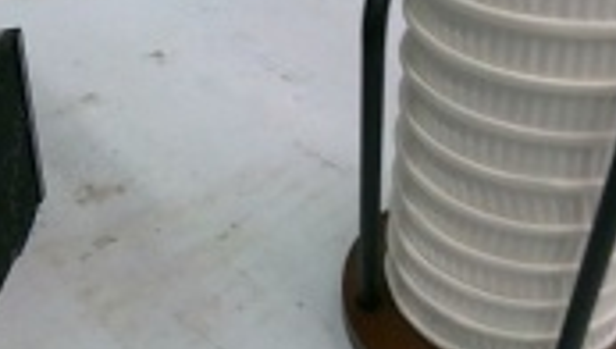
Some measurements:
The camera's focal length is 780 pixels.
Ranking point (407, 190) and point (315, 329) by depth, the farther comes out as point (315, 329).
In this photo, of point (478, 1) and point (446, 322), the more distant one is point (446, 322).
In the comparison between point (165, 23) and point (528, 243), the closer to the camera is point (528, 243).
